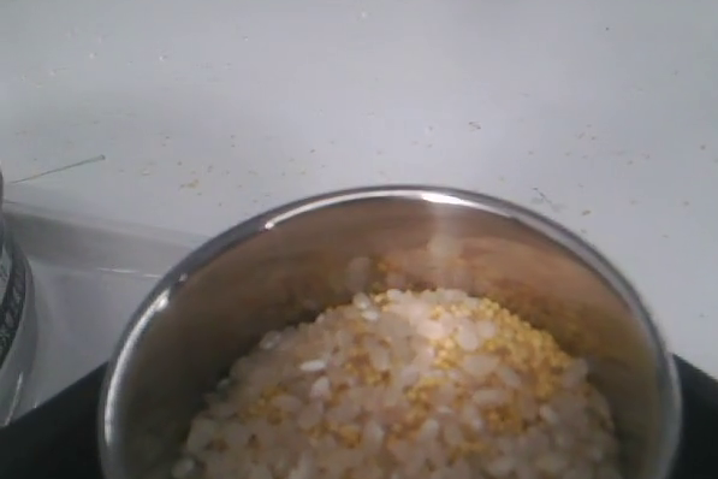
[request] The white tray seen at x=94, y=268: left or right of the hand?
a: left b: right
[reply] a
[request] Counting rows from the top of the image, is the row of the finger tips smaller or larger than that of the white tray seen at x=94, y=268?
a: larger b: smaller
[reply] a
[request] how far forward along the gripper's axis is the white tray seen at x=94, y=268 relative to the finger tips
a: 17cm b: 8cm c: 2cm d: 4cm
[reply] b
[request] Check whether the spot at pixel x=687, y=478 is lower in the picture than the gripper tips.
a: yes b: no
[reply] a
